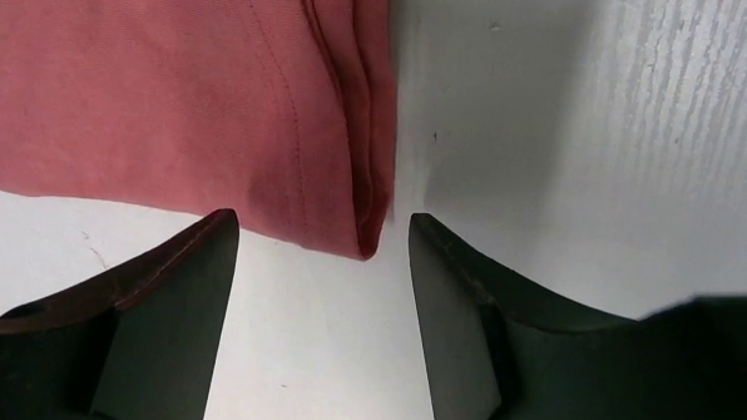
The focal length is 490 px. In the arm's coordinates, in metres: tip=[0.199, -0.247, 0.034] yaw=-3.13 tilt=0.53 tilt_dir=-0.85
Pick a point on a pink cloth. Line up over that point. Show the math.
Pink cloth: at (166, 21)
Where the gripper would land: (334, 203)
Offset right in the image ≈ -0.059 m
Offset up in the image ≈ 0.053 m
Image right, in the arm's axes = (cos(yaw), sin(yaw)) = (cos(-3.13), sin(-3.13)) = (-1.000, -0.012)
Image up, in the arm's axes = (-sin(yaw), cos(yaw)) = (0.012, -1.000)
Move = offset right × image right + offset up × image up = -0.059 × (-1.000, -0.012) + 0.053 × (0.012, -1.000) = (0.060, -0.052) m
Target = tip + move = (0.199, -0.247) + (0.060, -0.052) = (0.259, -0.299) m
Length of the move = √(0.060² + (-0.052)²) = 0.079 m
Lined up before the move (within 0.02 m)? 0.079 ≥ 0.02, so no
